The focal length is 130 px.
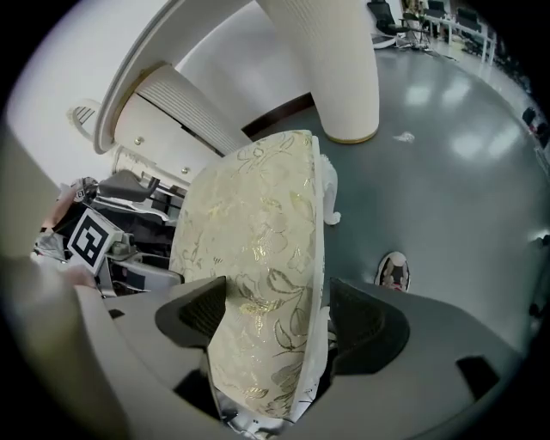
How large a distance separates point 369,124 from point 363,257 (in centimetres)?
52.8

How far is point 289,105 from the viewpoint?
2.412ft

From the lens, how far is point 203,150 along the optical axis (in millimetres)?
454

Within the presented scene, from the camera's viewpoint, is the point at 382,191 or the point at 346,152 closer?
the point at 382,191

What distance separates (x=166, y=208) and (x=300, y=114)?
1.855 meters

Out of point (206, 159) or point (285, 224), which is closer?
point (285, 224)

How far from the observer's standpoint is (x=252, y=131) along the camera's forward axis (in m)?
0.934

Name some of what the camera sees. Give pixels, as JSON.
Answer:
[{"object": "seat", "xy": [257, 249]}]

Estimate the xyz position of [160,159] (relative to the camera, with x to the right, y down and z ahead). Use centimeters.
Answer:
(-48.0, -24.1, 40.8)

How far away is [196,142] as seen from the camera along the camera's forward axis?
41.7 cm

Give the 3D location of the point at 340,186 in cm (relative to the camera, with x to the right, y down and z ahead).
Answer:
(26.5, -12.3, 48.6)

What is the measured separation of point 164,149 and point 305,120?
0.788m

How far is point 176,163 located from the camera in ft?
1.453

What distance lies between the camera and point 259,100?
698mm

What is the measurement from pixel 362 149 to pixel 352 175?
0.500 ft

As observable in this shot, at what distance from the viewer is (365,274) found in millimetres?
349

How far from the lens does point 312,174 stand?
9.8 centimetres
